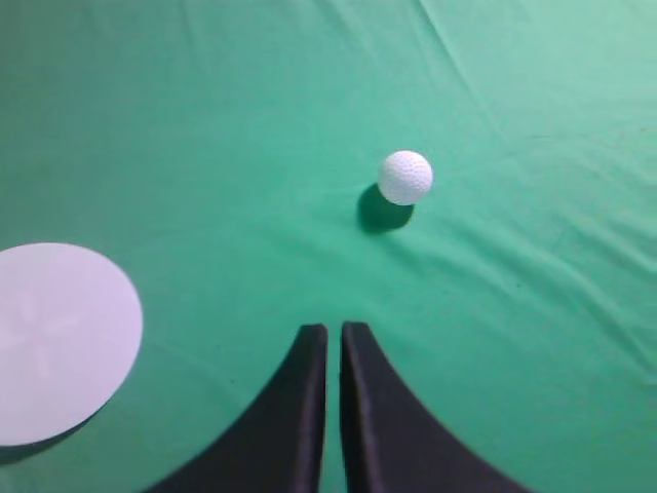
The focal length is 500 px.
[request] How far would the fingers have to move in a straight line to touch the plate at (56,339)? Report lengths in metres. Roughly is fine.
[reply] Something like 0.25 m.
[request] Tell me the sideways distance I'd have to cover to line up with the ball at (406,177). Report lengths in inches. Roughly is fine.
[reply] 2 in to the right to line up with the ball at (406,177).
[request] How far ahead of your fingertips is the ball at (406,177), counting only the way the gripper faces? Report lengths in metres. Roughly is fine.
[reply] It's 0.24 m.
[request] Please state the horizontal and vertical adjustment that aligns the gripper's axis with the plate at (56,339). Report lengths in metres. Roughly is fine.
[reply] To center the plate at (56,339) on the tool axis, the gripper moves 0.17 m to the left and 0.10 m down.
